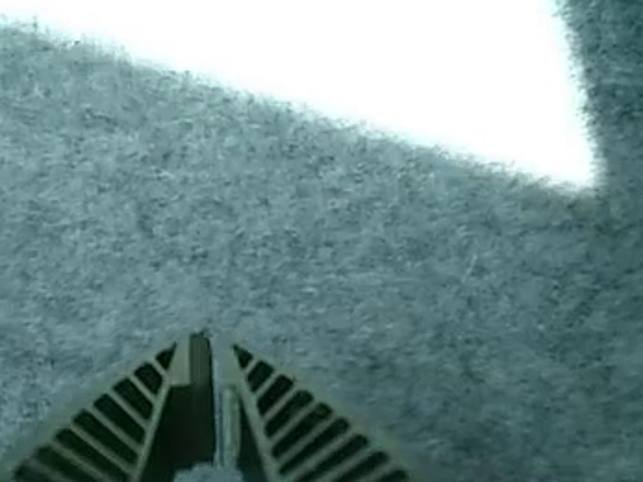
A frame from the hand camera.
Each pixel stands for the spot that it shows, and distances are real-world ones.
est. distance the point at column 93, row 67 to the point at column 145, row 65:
11 mm
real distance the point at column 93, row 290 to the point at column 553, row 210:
108 mm
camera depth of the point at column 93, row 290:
196 mm
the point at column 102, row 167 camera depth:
184 mm
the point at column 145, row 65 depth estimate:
175 mm
